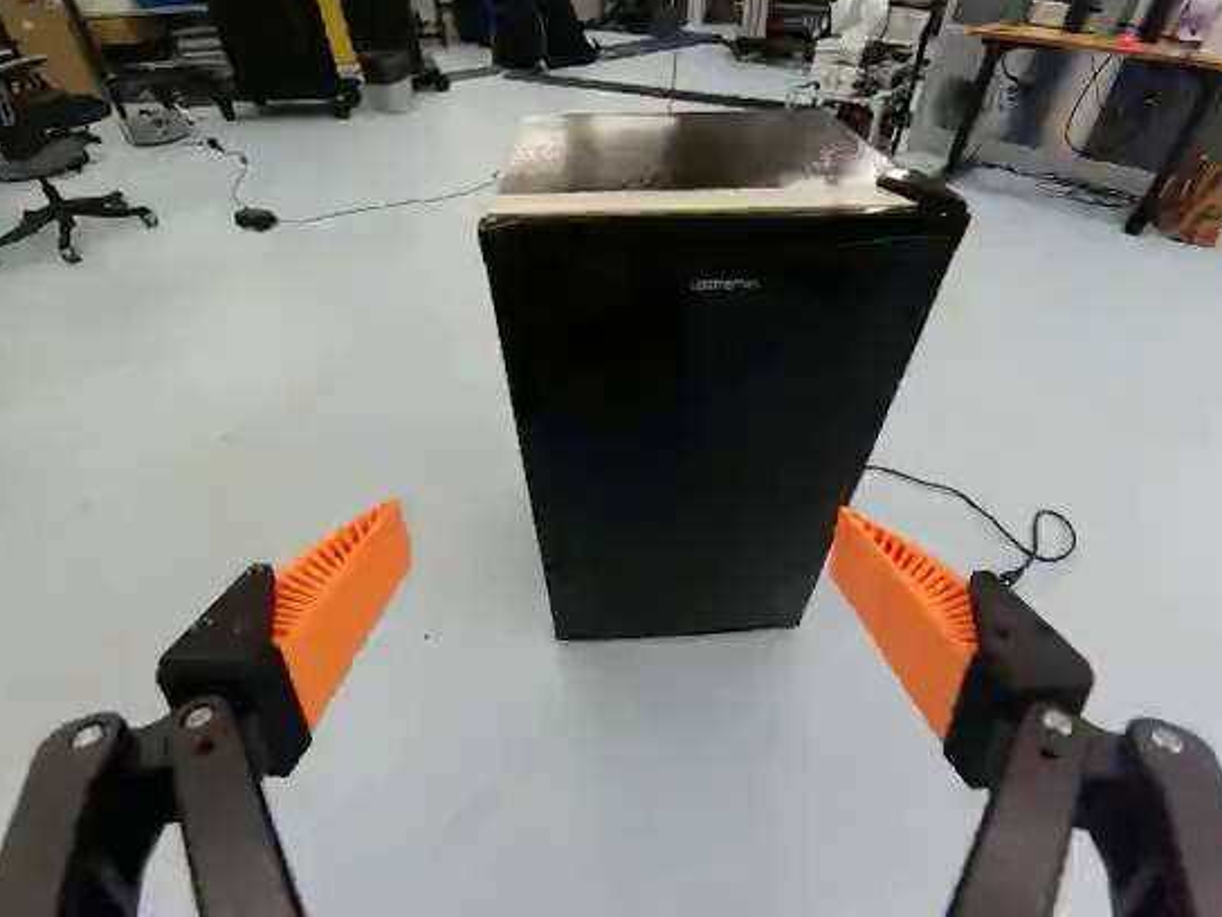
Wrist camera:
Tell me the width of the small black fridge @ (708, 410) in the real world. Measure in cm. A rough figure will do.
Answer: Something like 47 centimeters.
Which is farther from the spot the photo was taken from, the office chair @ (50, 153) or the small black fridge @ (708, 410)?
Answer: The more distant is the office chair.
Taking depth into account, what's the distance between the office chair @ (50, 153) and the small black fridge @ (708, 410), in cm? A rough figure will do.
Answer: Roughly 296 centimeters.
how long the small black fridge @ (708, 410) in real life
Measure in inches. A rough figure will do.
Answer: It comes to about 35 inches.
